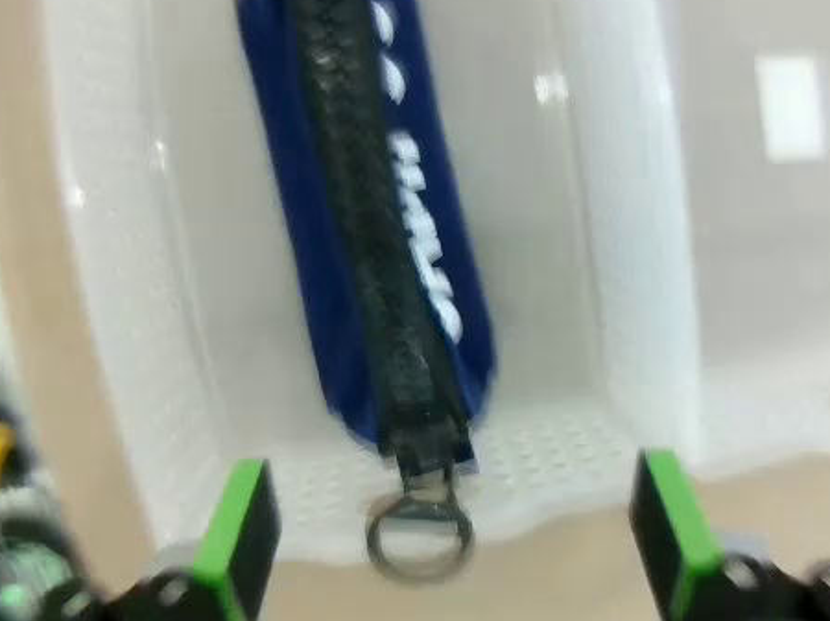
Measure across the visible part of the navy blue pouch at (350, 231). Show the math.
Actual size ≈ 7.3 cm
Edges: (292, 244), (460, 207)
Size in the image = √((460 − 292)² + (244 − 207)²) = 172 px
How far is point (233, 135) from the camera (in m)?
0.29
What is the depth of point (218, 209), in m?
0.29
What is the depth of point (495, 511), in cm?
24.7
